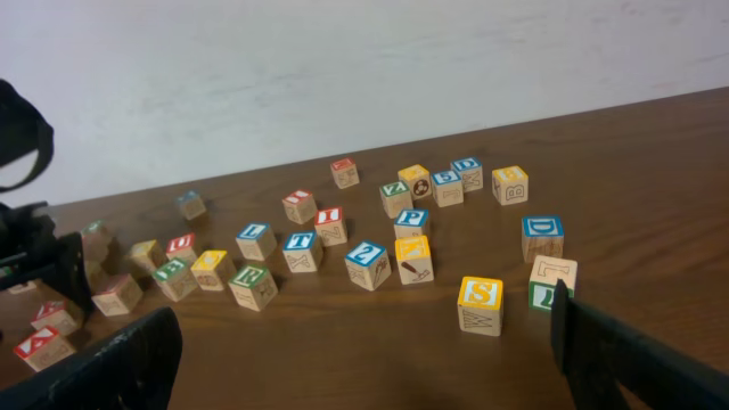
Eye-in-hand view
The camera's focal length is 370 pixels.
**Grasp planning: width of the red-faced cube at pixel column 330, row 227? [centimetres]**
3.2 cm.

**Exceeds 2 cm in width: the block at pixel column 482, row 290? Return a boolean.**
True

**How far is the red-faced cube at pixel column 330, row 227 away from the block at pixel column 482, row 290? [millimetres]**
181 mm.

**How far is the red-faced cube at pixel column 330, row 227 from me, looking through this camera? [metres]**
0.403 m.

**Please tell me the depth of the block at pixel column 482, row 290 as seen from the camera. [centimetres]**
27.7 cm.

